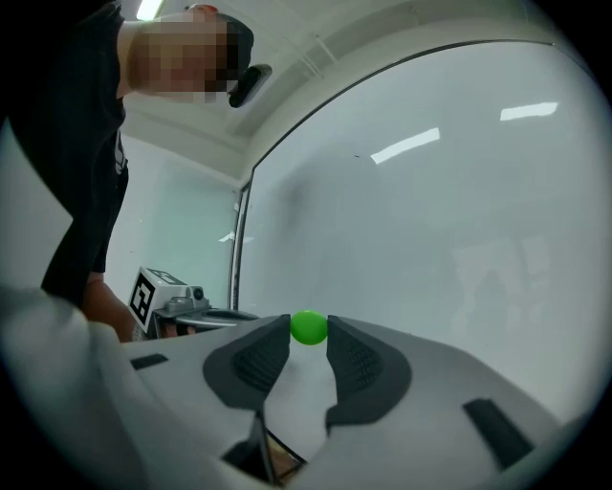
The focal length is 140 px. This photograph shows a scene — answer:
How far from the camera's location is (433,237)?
0.127 metres

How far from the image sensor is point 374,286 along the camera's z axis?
164 millimetres

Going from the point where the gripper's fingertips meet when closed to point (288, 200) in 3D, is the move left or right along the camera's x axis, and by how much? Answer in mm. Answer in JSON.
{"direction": "left", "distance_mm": 38}

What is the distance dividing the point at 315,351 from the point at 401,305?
0.152 meters

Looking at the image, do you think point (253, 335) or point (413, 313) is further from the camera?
point (413, 313)

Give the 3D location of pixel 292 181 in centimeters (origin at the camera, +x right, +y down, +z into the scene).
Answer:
(-3.8, -15.1, 32.6)

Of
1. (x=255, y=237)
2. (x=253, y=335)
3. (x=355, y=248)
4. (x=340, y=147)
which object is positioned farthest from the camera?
(x=255, y=237)

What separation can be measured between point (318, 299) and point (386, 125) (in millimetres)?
303

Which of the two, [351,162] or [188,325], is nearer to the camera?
[188,325]

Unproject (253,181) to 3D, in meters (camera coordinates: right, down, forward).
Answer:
(-0.211, -0.247, 0.517)

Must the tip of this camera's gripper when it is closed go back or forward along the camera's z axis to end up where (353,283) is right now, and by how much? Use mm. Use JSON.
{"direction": "forward", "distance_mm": 76}

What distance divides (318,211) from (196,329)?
248 millimetres

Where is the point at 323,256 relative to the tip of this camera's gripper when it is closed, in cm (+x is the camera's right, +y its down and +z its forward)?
(3.2, -3.3, 11.8)

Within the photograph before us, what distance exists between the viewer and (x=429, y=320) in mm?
114

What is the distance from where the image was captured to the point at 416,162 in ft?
0.480

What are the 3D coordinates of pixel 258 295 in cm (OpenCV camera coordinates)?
(-12.3, 12.6, 33.7)

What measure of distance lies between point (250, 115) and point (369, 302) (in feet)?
8.533

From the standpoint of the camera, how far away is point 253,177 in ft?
1.723

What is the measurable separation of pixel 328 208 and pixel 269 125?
211.5 cm

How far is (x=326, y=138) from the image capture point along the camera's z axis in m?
0.272

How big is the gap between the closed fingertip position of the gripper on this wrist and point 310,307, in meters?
0.128

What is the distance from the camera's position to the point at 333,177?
0.240 m

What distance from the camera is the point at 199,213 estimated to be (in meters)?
1.245

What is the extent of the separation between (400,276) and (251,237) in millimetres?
395

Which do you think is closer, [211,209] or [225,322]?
[225,322]

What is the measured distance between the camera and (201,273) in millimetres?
1201

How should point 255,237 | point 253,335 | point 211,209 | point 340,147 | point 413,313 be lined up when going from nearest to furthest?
1. point 253,335
2. point 413,313
3. point 340,147
4. point 255,237
5. point 211,209
